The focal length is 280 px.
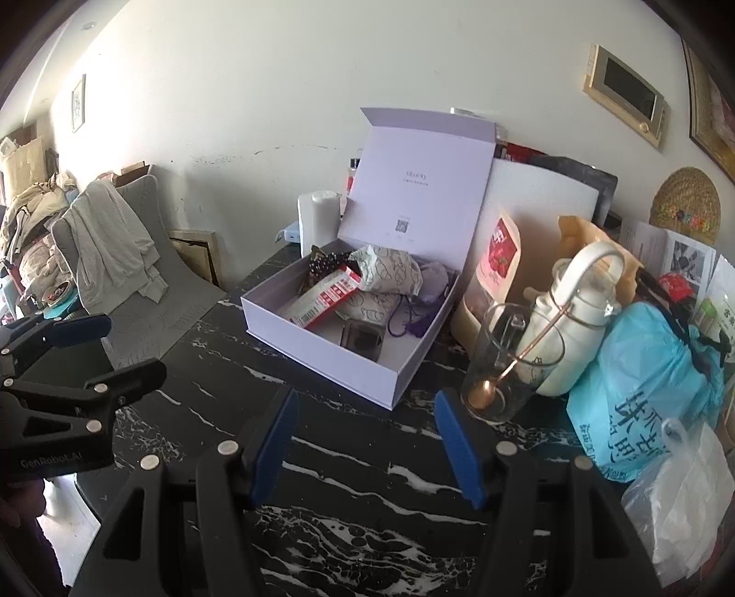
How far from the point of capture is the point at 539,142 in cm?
43.9

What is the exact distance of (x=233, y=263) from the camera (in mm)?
948

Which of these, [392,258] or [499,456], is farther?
[392,258]

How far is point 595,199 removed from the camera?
27.3cm

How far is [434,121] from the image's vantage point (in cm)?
36.0

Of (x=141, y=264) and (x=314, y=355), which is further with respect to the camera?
(x=141, y=264)

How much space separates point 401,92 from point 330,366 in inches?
23.49

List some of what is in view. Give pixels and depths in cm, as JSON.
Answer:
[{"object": "teapot", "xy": [576, 321], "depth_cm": 23.4}]

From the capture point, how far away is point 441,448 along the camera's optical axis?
0.259m

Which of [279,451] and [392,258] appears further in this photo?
[392,258]

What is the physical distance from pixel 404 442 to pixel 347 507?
0.088 m

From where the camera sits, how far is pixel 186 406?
27.2cm

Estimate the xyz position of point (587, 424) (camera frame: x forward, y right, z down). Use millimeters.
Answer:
(235, 257, 123)

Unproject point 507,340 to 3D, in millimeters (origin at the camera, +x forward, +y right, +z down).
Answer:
(292, 161, 26)

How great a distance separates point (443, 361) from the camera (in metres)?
0.353

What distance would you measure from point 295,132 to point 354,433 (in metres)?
0.712

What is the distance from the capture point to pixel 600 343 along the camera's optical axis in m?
0.236

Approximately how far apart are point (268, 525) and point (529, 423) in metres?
0.298
